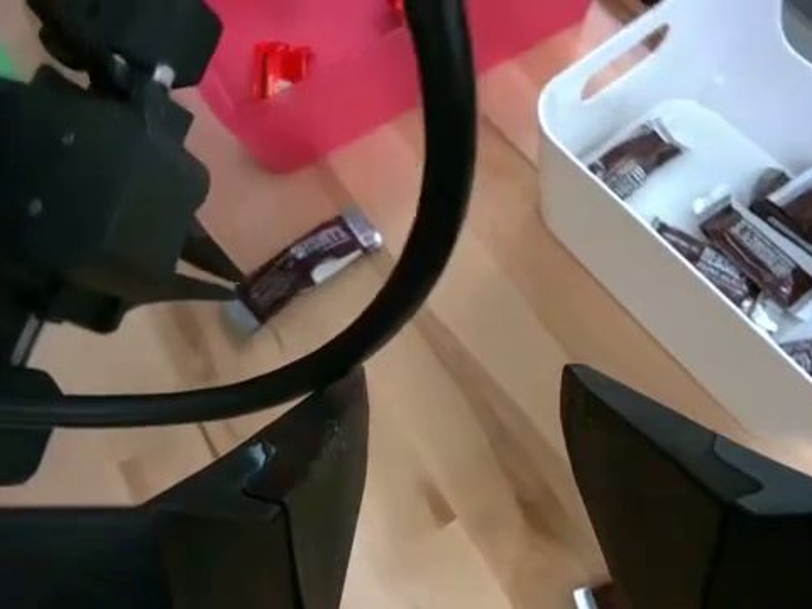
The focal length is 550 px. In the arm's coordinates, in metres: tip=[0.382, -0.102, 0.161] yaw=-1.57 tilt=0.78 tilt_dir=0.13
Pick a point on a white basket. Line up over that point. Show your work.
White basket: pixel (724, 75)
Going straight down, the gripper lands at: (493, 479)
Gap right in the picture ≈ 0.132 m
Gap up in the picture ≈ 0.202 m
Picture right, in the arm's axes = (cos(yaw), sin(yaw)) = (cos(-1.57), sin(-1.57)) = (0.001, -1.000)
Picture up, in the arm's axes = (-sin(yaw), cos(yaw)) = (1.000, 0.001)
Move = gap right · picture right + gap up · picture up = 0.132 · (0.001, -1.000) + 0.202 · (1.000, 0.001) = (0.202, -0.132) m
New position = tip + move = (0.382, -0.102) + (0.202, -0.132) = (0.584, -0.234) m
Length of the move = √(0.202² + (-0.132)²) = 0.241 m
Already lined up (within 0.02 m)? 0.241 ≥ 0.02, so no
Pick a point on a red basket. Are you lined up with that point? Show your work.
Red basket: pixel (356, 92)
Going straight down, the gripper lands at: (493, 479)
Gap right in the picture ≈ -0.065 m
Gap up in the picture ≈ 0.194 m
Picture right, in the arm's axes = (cos(yaw), sin(yaw)) = (cos(-1.57), sin(-1.57)) = (0.001, -1.000)
Picture up, in the arm's axes = (-sin(yaw), cos(yaw)) = (1.000, 0.001)
Move = gap right · picture right + gap up · picture up = -0.065 · (0.001, -1.000) + 0.194 · (1.000, 0.001) = (0.194, 0.065) m
New position = tip + move = (0.382, -0.102) + (0.194, 0.065) = (0.576, -0.037) m
Length of the move = √(0.194² + 0.065²) = 0.205 m
Lined up (within 0.02 m)? 0.205 ≥ 0.02, so no
